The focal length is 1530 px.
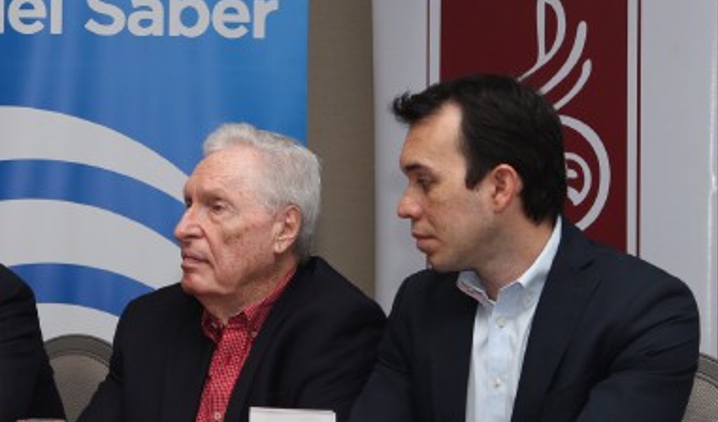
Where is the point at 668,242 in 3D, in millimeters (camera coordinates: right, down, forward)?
(768, 79, 3912)

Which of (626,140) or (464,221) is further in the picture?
(626,140)

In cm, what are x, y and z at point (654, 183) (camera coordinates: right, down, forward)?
(74, -7, 394)

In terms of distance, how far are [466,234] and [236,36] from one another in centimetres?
205

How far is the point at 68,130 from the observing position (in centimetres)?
432

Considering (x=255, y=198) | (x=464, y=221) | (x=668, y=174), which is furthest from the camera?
(x=668, y=174)

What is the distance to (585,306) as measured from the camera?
2.35m

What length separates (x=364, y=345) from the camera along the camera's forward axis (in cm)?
285

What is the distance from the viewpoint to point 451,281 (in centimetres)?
258

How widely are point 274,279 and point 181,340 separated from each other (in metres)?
0.22

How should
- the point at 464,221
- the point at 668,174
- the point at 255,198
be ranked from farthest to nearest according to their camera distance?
the point at 668,174
the point at 255,198
the point at 464,221

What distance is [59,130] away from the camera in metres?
4.32

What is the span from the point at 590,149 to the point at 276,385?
152 cm

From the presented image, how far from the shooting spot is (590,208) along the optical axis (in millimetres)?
4049

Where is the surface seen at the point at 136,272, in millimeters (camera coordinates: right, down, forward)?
(-633, 174, 4336)

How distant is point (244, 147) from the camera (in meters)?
2.99

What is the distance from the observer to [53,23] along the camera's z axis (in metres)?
4.31

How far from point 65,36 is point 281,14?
2.03 ft

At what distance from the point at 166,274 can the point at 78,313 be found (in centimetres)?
28

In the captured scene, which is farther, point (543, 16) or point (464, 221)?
point (543, 16)

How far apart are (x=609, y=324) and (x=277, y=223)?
0.84 metres

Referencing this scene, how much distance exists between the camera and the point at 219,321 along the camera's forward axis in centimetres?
297

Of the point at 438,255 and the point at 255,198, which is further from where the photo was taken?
the point at 255,198
